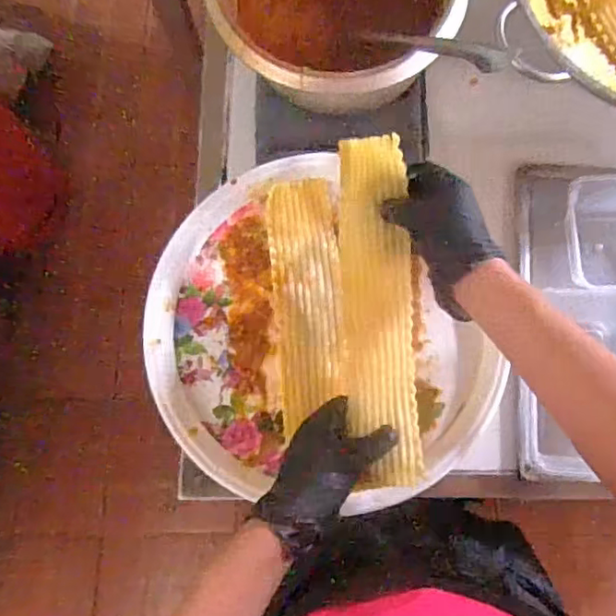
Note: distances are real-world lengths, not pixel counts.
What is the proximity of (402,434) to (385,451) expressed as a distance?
22mm

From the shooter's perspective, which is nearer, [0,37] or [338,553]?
[338,553]

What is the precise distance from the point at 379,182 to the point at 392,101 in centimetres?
14.4

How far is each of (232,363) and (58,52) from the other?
4.596ft

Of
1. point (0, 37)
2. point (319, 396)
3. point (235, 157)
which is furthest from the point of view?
point (0, 37)

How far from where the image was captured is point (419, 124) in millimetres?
620

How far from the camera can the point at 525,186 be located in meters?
0.600

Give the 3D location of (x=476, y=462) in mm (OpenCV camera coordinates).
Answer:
(166, 153, 562)

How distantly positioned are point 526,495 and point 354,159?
358 mm

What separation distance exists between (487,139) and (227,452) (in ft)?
1.394

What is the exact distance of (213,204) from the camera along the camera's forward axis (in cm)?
61.7

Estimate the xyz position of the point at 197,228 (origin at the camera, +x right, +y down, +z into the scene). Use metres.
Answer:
(-0.110, -0.081, 0.614)

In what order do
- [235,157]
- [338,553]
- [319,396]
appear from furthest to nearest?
[235,157]
[319,396]
[338,553]

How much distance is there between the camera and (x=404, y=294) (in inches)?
21.17

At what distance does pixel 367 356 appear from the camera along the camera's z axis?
1.750ft

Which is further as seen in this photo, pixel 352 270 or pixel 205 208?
pixel 205 208

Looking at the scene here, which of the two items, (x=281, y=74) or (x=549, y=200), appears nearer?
(x=281, y=74)

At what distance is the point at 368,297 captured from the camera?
0.535 meters

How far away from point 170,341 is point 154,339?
1.6 cm

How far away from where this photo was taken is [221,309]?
0.606m

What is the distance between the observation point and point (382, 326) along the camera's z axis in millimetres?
536

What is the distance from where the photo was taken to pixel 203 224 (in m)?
0.615

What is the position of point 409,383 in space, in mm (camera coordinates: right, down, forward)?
(95, 70, 533)
